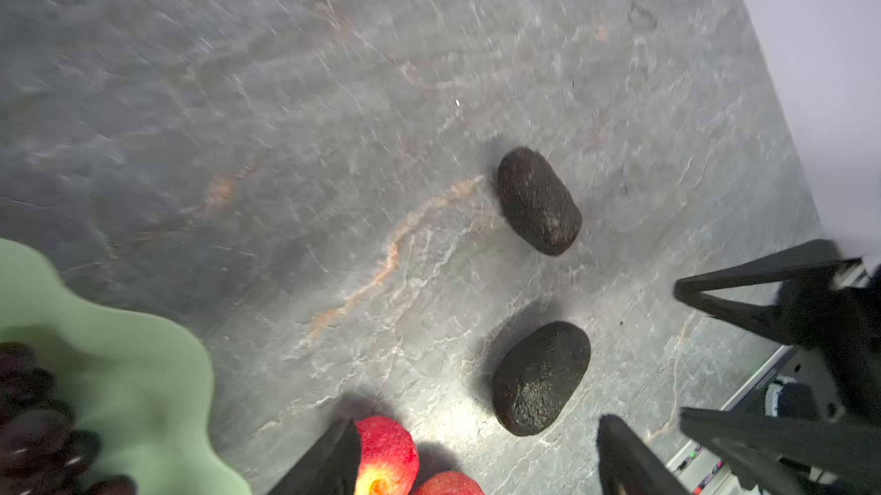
- If the items were listed from top to bottom as they appear in the image, would the red apple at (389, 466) come after the avocado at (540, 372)?
- Yes
- In a mirror-image copy of this picture, where would the avocado be relative to the red apple: left or right?
- Left
- If a tag for the gripper must sit beside it facing away from the red apple, should it go on the gripper's left or right side?
- Right
- Sorting the avocado and the red apple by pixel row counted from the top, smallest first, which ends up first in the list: the avocado or the red apple?
- The avocado
- Quick one, camera's view: which side of the avocado is farther from the gripper, left or right?
- Right
